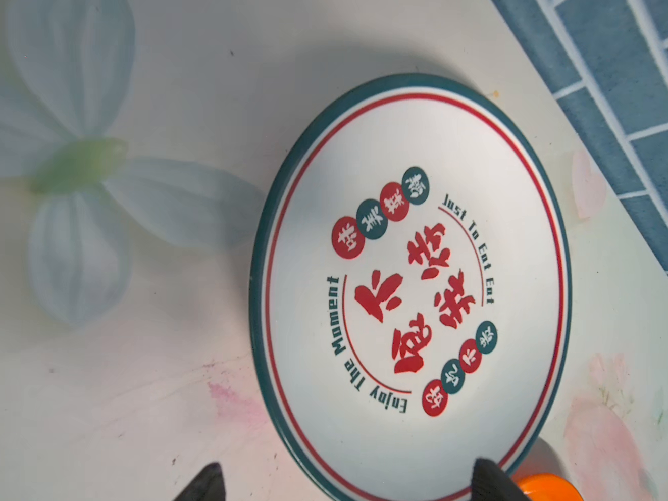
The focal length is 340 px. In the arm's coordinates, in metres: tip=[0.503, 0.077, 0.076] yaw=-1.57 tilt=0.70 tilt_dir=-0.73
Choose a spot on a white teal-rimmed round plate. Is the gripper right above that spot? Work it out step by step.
White teal-rimmed round plate: at (412, 292)
Spot straight below the gripper: (293, 428)
Error right in the picture ≈ 0.077 m
Error up in the picture ≈ 0.047 m
Picture right, in the arm's axes = (cos(yaw), sin(yaw)) = (cos(-1.57), sin(-1.57)) = (0.001, -1.000)
Picture up, in the arm's axes = (-sin(yaw), cos(yaw)) = (1.000, 0.001)
Move = error right * picture right + error up * picture up = 0.077 * (0.001, -1.000) + 0.047 * (1.000, 0.001) = (0.047, -0.077) m
Target = tip + move = (0.503, 0.077) + (0.047, -0.077) = (0.550, 0.000) m
Distance to move = sqrt(0.047^2 + (-0.077)^2) = 0.090 m
Lined up (within 0.02 m)? 0.090 >= 0.02, so no
